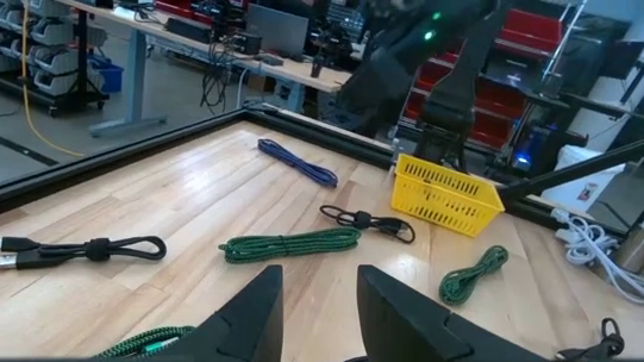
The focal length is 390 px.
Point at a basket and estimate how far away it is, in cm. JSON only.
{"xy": [442, 195], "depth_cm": 53.3}
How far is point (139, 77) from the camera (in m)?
2.80
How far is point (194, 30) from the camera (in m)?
2.12
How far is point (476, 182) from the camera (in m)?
0.60
